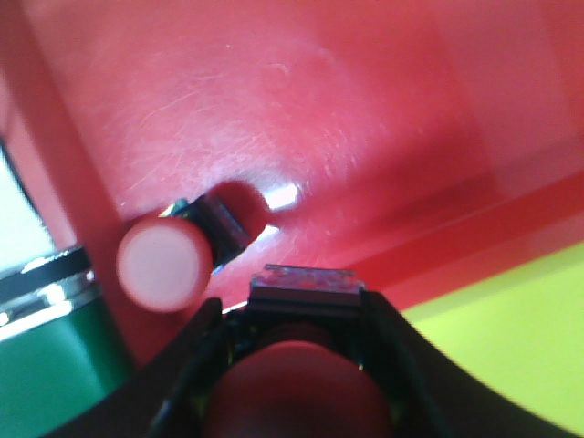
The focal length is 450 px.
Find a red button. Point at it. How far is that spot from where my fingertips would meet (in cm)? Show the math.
Where the fingertips would meet: pixel (300, 331), depth ≈ 11.7 cm
Red button: pixel (292, 387), depth ≈ 8.1 cm
Forward = object depth − fingertip depth = 8.1 − 11.7 = -3.6 cm
Right of the fingertips ≈ -0.2 cm
Down from the fingertips ≈ 0.0 cm
Straight-line distance = √(forward² + right² + down²) = √((-3.6)² + (-0.2)² + 0.0²) = 3.6 cm
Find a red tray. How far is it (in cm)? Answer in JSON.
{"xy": [320, 109], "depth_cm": 24.2}
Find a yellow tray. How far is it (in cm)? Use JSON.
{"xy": [512, 337], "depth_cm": 24.7}
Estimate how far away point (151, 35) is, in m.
0.246
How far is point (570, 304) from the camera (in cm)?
24.3
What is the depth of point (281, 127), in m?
0.246
